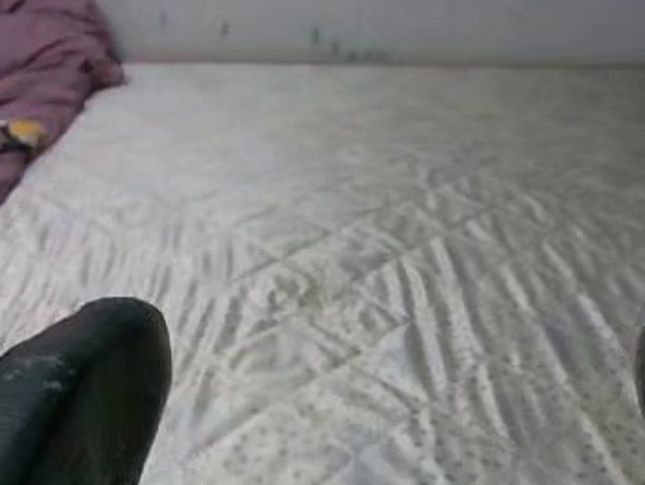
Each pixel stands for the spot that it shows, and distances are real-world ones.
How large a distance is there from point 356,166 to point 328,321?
15.10 inches

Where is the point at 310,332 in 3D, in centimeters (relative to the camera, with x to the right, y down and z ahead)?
(-1.1, 8.9, 73.7)

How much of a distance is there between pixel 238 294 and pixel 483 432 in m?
0.305

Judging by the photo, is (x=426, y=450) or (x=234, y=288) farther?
(x=234, y=288)

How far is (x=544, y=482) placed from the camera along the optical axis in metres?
0.567

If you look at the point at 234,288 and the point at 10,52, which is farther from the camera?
the point at 10,52

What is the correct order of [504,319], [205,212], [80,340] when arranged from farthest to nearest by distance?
[205,212] > [504,319] > [80,340]

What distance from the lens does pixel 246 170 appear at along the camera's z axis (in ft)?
3.506

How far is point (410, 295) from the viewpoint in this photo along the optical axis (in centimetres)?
79.4

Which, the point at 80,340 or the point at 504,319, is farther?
the point at 504,319

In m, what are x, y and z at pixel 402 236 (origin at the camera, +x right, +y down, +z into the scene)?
(0.096, -0.006, 0.904)

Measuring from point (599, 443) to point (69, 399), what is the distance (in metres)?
0.606

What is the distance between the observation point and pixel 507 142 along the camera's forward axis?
117.5cm

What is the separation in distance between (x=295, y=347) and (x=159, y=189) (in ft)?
1.295

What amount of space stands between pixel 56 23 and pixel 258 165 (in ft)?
1.802

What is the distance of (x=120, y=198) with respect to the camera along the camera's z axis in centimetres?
98.9

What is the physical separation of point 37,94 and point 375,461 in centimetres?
89.9

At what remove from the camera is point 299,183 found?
1033 millimetres

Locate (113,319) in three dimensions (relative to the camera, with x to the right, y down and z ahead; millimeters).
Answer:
(-25, 9, 90)

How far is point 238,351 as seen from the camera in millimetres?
710

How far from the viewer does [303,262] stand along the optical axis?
85.1 cm

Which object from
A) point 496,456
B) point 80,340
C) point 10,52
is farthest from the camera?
point 10,52

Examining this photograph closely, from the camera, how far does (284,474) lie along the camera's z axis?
0.574 meters
